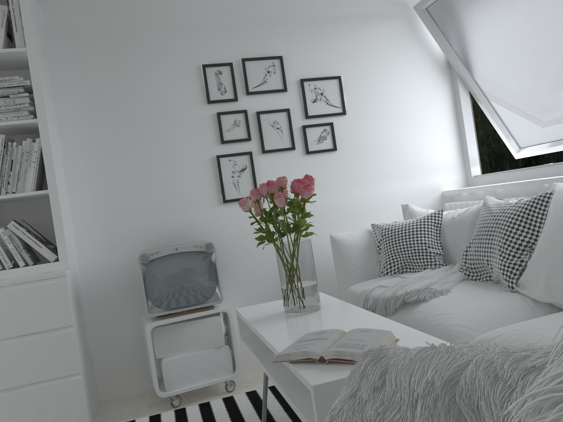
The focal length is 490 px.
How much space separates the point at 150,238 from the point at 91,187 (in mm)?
458

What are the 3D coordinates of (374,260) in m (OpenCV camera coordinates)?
(0.57, 0.31, 2.99)

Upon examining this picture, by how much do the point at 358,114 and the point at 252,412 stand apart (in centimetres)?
203

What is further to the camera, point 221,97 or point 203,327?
point 221,97

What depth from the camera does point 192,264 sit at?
2.67 m

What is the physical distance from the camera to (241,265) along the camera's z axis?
3.12 m

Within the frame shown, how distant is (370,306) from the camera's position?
2496 mm

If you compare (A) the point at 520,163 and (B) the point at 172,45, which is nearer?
(B) the point at 172,45

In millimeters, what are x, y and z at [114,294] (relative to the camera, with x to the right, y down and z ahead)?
(-998, 498, 2917)

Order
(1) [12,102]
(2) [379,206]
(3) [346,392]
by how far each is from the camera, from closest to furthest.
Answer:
(3) [346,392]
(1) [12,102]
(2) [379,206]

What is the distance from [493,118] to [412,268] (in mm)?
1425

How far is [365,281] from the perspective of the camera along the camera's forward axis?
9.73ft

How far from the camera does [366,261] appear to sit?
2984 millimetres

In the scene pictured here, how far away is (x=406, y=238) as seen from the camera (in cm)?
284

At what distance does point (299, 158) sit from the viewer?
128 inches

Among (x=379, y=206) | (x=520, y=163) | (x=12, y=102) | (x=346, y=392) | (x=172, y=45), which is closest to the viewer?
(x=346, y=392)

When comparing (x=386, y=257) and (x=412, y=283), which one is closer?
(x=412, y=283)

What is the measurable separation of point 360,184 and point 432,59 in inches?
42.6

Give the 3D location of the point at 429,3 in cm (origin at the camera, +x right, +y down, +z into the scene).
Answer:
(99, -140, 328)

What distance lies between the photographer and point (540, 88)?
304cm

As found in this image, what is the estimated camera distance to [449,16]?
324cm

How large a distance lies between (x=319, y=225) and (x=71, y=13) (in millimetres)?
2004

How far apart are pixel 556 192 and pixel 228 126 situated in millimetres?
1876
